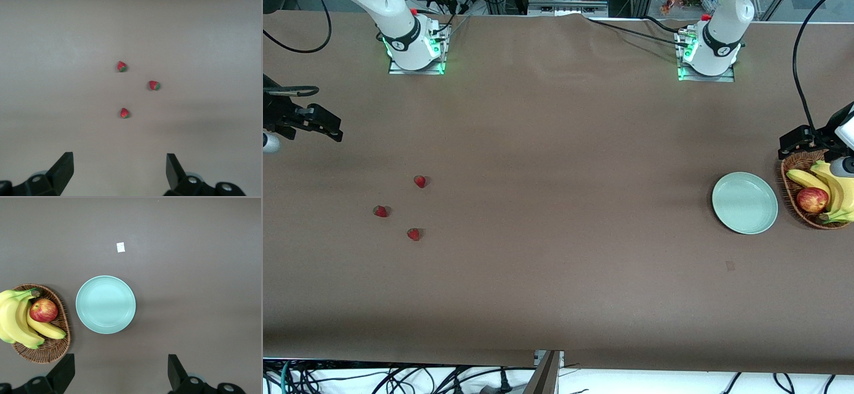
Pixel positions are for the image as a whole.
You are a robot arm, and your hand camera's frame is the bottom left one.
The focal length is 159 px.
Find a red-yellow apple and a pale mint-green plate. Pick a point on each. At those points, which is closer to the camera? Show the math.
Red-yellow apple: at (43, 310), depth ~ 47.1 cm
Pale mint-green plate: at (105, 304), depth ~ 54.6 cm
Comparison: 47.1 < 54.6
Answer: red-yellow apple
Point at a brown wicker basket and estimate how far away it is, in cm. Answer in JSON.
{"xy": [53, 351], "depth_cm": 55.5}
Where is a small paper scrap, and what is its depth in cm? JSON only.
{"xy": [120, 247], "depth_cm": 51.7}
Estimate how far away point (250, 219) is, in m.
0.507
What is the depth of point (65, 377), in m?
0.129
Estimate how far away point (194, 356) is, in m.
0.586
